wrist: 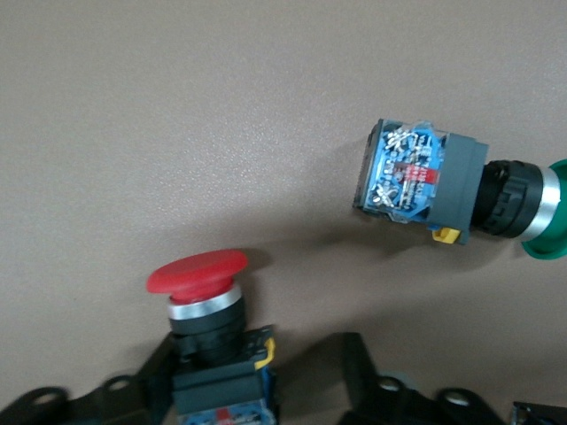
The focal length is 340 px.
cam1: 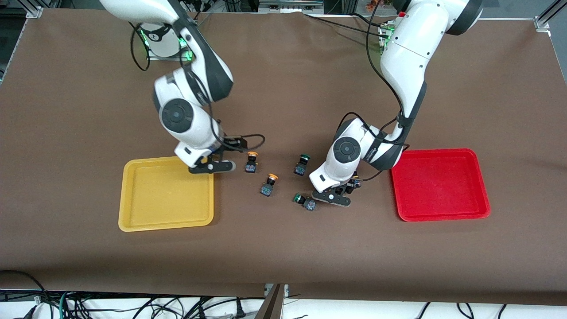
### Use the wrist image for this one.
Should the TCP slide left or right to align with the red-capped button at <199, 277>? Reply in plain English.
With the gripper as reference, the red-capped button at <199, 277> sits to the left.

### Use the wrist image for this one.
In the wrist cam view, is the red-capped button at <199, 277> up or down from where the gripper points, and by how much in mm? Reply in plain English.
In the wrist view, the vertical jog that puts the tool tip in line with the red-capped button at <199, 277> is 43 millimetres up.

